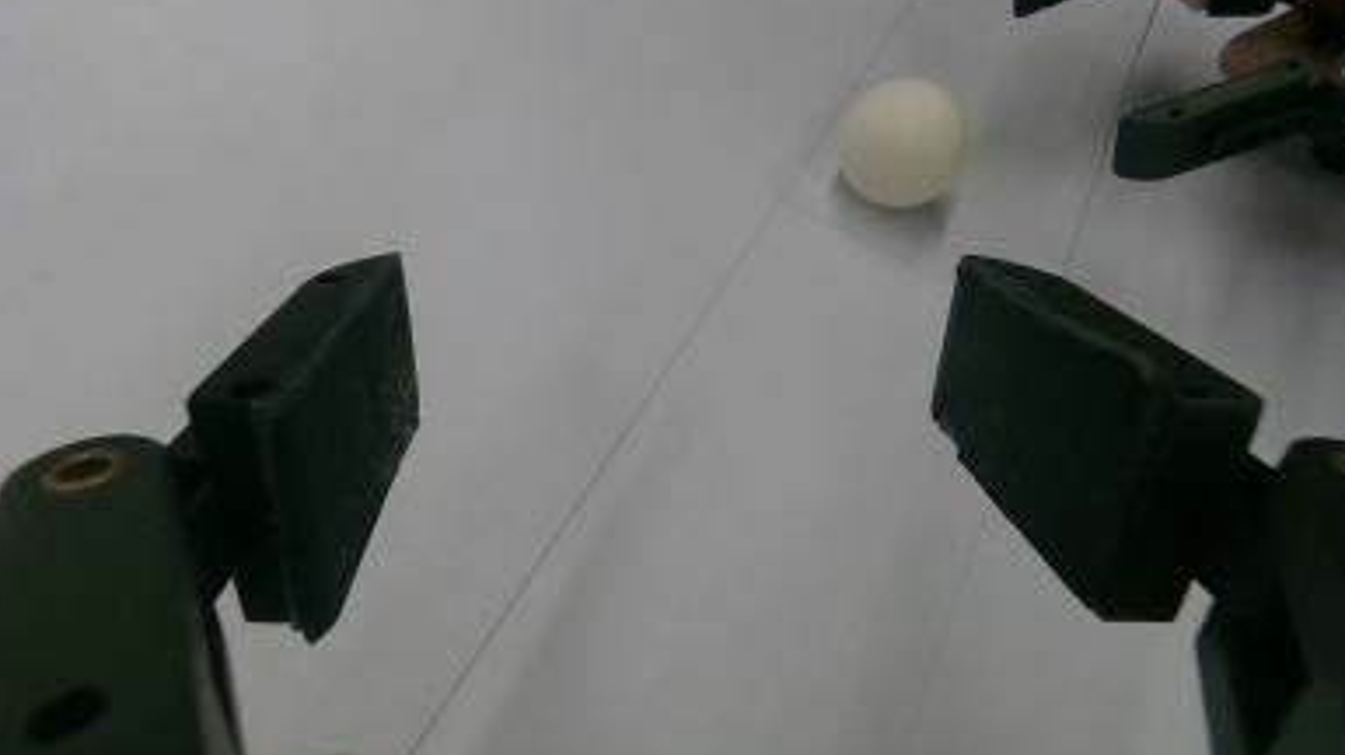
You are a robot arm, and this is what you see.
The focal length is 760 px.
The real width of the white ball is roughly 3.7 cm.
